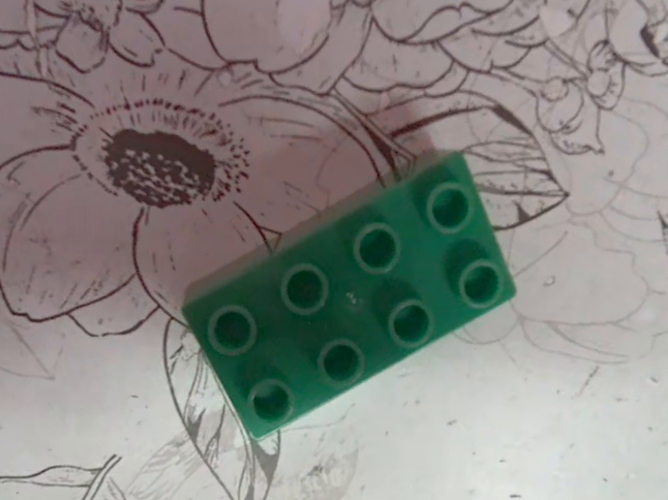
Query: So how long's the dark green brick?
A) 0.06 m B) 0.20 m C) 0.11 m
Result: A
Query: Test: the dark green brick width greater than 0.07 m?
A) No B) Yes
Result: A
Query: So how far away from us is the dark green brick in this picture?
A) 0.08 m B) 0.14 m
Result: B
